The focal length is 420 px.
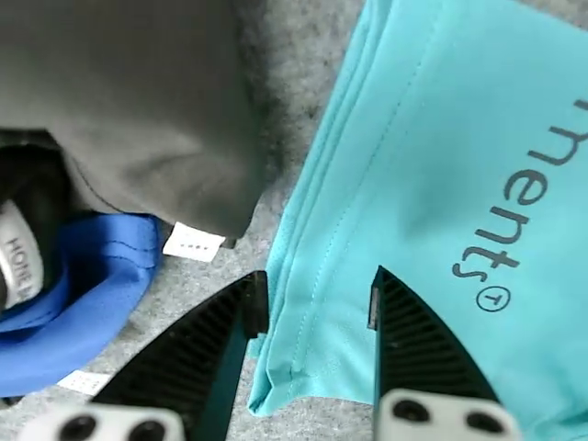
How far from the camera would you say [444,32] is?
109mm

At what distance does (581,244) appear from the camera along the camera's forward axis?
142 mm

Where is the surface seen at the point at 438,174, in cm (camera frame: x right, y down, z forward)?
(4.9, -1.2, 13.1)

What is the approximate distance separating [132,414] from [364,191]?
0.297ft

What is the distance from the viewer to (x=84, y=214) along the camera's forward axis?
0.14m

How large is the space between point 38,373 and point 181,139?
0.12m

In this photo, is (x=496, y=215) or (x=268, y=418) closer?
(x=496, y=215)

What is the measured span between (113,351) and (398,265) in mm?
125

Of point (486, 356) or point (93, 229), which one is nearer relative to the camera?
point (93, 229)

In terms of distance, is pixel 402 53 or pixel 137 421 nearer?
pixel 137 421

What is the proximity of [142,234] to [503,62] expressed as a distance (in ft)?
0.38

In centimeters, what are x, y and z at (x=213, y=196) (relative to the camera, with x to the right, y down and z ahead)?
(-1.7, -0.4, 10.0)

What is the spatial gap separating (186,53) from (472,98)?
0.09 meters

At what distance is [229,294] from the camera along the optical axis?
0.382 feet

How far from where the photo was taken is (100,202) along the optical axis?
12.0cm

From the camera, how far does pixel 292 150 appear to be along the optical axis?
12.9cm

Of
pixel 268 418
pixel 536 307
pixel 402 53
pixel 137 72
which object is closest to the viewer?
pixel 137 72

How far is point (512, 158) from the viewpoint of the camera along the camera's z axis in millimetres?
128

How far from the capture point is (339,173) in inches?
5.13

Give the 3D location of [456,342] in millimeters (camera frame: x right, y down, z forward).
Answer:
(38, 29, 93)

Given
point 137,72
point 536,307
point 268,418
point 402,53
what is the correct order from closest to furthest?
point 137,72 < point 402,53 < point 536,307 < point 268,418

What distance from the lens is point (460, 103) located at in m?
0.12
